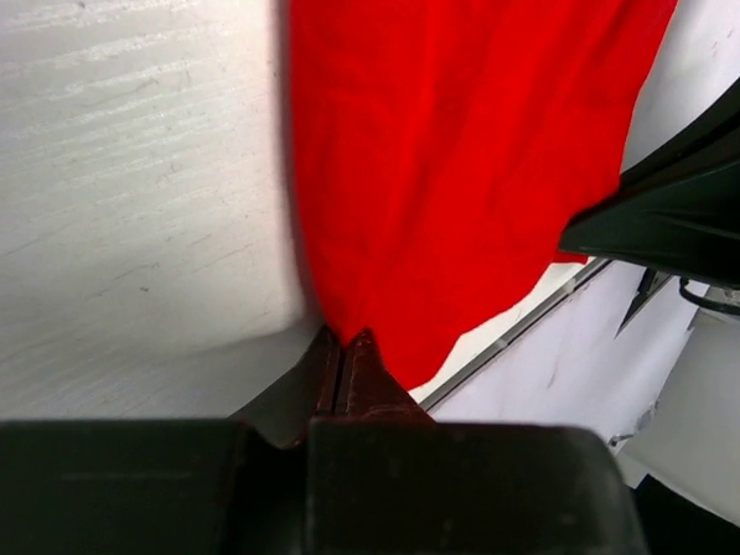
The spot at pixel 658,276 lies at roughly 18 in from the camera.
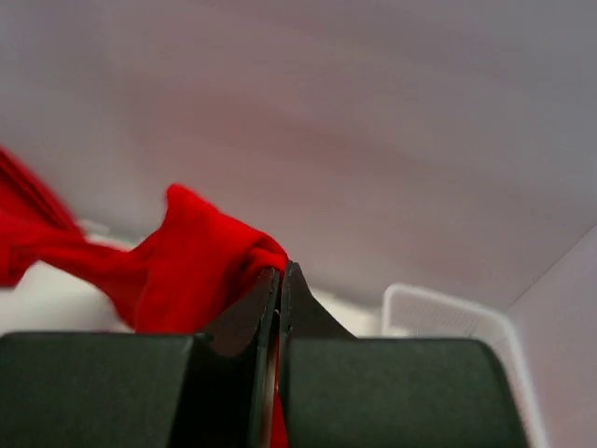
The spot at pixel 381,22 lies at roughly 18 in from the camera.
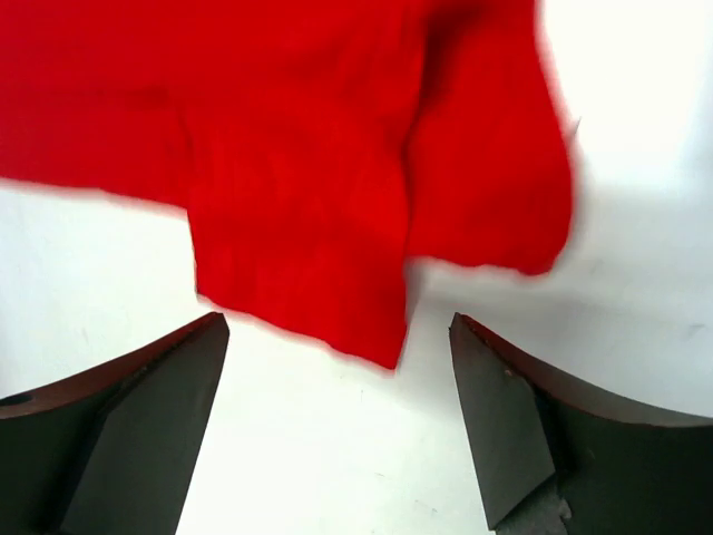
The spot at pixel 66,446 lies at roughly 3 in from the camera.
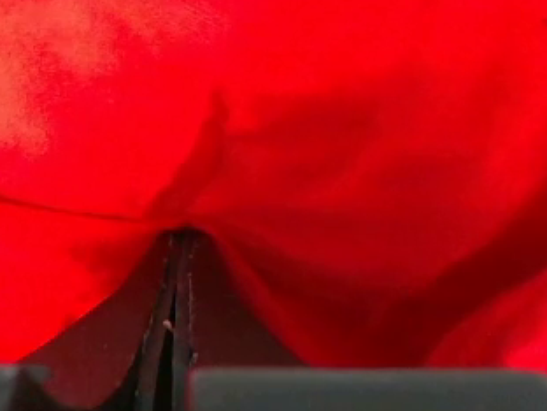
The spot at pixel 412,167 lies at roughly 5 in from the camera.
